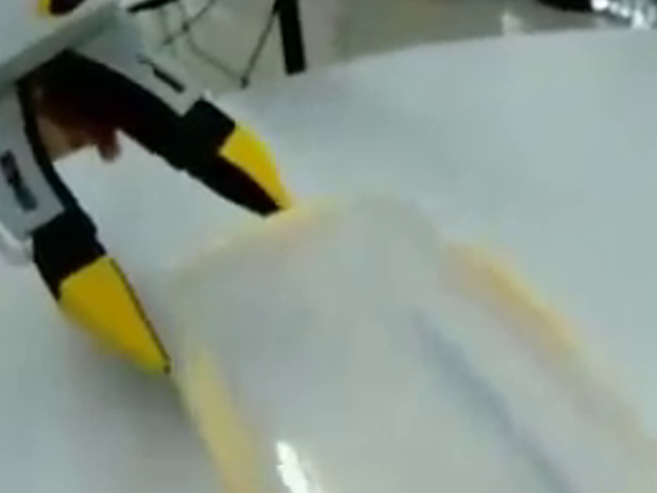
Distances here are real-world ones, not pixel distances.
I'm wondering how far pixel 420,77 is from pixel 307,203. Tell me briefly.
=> 26.7 cm or so.
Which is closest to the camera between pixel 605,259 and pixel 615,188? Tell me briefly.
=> That would be pixel 605,259.
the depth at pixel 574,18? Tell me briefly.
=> Estimated at 349.7 cm.
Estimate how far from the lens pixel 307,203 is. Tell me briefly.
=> Somewhere near 36.7 cm.
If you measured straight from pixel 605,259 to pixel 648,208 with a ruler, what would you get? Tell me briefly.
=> Estimated: 7.7 cm.
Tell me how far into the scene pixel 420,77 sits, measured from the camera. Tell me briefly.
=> I'd estimate 55.5 cm.
